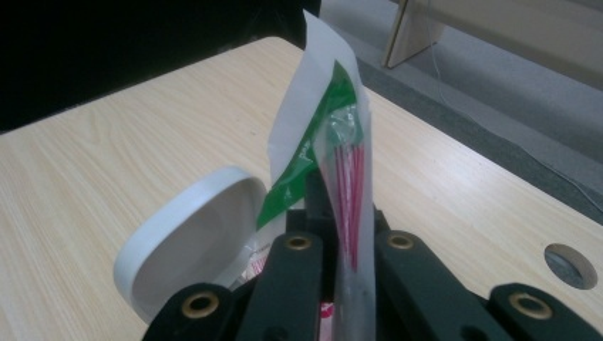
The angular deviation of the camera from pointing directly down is 40 degrees.
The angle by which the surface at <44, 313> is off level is 0 degrees.
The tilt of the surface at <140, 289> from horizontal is 90 degrees.
